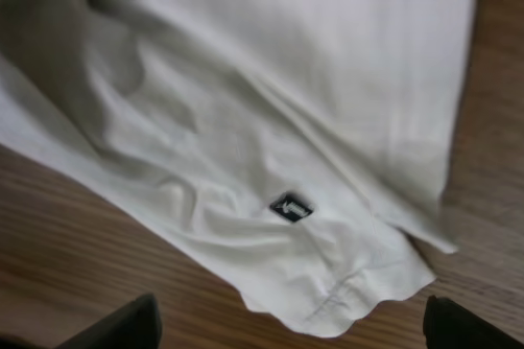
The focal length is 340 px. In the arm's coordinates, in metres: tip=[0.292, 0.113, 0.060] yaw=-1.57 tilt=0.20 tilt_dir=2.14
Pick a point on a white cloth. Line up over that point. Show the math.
White cloth: pixel (204, 105)
Spot straight below the gripper: (325, 186)
Error right in the picture ≈ -0.055 m
Error up in the picture ≈ 0.034 m
Picture right, in the arm's axes = (cos(yaw), sin(yaw)) = (cos(-1.57), sin(-1.57)) = (0.001, -1.000)
Picture up, in the arm's axes = (-sin(yaw), cos(yaw)) = (1.000, 0.001)
Move = error right × picture right + error up × picture up = -0.055 × (0.001, -1.000) + 0.034 × (1.000, 0.001) = (0.034, 0.055) m
New position = tip + move = (0.292, 0.113) + (0.034, 0.055) = (0.326, 0.168) m
Length of the move = √(0.034² + 0.055²) = 0.065 m
Lined up before the move (within 0.02 m)? 0.065 ≥ 0.02, so no
